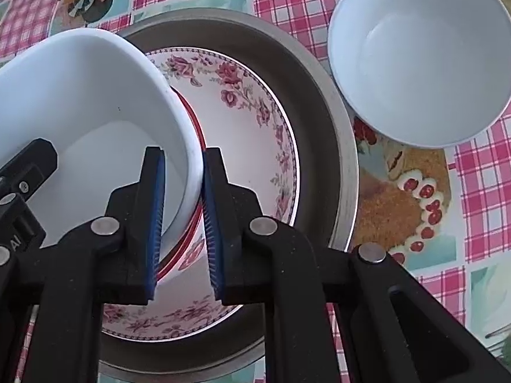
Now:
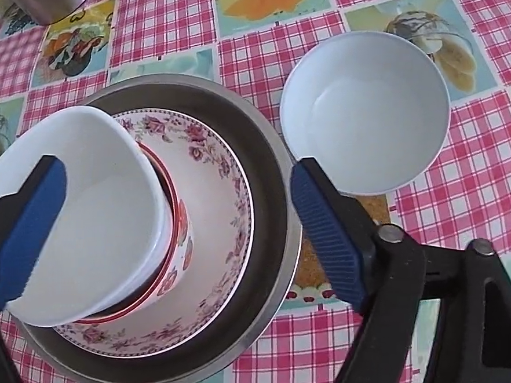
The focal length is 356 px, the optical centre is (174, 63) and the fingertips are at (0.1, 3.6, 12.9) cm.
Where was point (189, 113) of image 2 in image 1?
[221, 50]
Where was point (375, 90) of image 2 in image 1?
[433, 25]
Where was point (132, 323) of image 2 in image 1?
[153, 299]
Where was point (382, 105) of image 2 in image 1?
[441, 44]
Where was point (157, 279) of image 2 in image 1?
[182, 248]
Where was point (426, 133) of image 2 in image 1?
[493, 77]
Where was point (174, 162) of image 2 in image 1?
[204, 109]
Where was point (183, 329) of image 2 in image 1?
[213, 310]
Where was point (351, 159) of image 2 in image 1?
[409, 105]
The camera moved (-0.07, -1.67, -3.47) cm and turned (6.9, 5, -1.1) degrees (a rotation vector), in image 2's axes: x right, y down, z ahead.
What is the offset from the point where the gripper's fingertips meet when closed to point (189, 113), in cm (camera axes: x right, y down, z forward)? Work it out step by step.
Same point in image 1: (221, 50)
Lens distortion: small
Corrected for the turn = (221, 50) rotated by (-6.9, -5, 1.1) degrees = (190, 94)
Disparity in y = 94 − 113 = -19 px
Pixels from centre = 94 − 63 = 31 px
Depth = (focal length × move down − pixels from centre × move ahead) / disparity = (356 × (-1.67) − 31 × (-3.47)) / (-19) = (-594.52 − (-107.57)) / (-19) = -486.95 / (-19) = 25.6 cm
Right of the camera = (x − centre x) × depth / focal length = (189 − 174) × 25.6 / 356 = 1.1 cm
Down from the camera = (y − centre y) × depth / focal length = (113 − 63) × 25.6 / 356 = 3.6 cm
From the fingertips = (right, down, depth) − fingertips = (1.1, 3.6, 25.6) − (0.1, 3.6, 12.9) = (1.0, 0.0, 12.7) cm
Between the fingers? no
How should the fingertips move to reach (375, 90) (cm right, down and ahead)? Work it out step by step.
Same point in image 1: (433, 25)
Lens distortion: too large to triangulate
Estimated depth ≈ 22.9 cm
Right of the camera ≈ 14.6 cm
Down from the camera ≈ 1.9 cm
From the fingertips = (right, down, depth) − fingertips = (14.6, 1.9, 22.9) − (0.1, 3.6, 12.9) = (14.5, -1.7, 10.0) cm
Between the fingers? no
